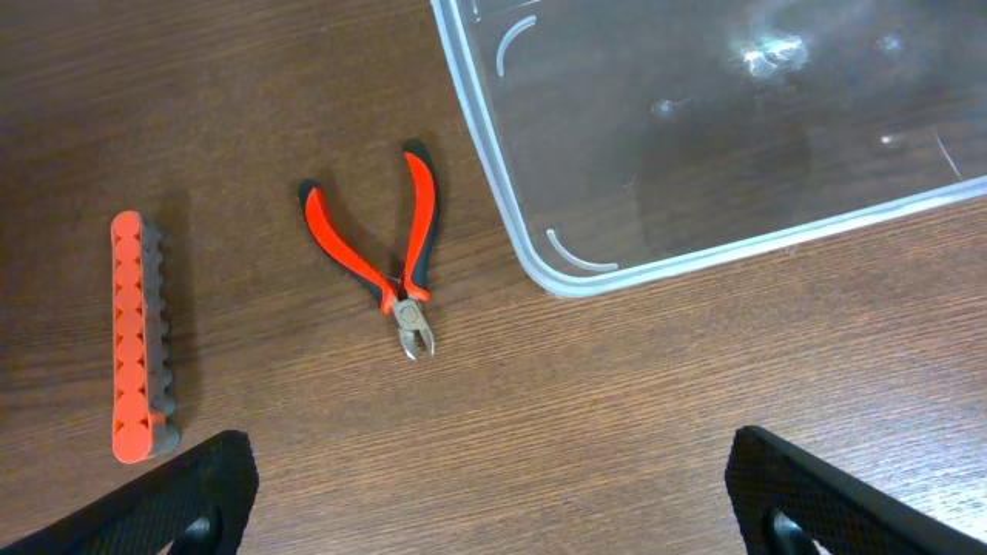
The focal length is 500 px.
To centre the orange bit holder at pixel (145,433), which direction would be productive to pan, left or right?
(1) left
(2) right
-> 1
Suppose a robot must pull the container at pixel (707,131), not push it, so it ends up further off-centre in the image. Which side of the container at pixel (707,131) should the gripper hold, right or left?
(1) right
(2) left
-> 1
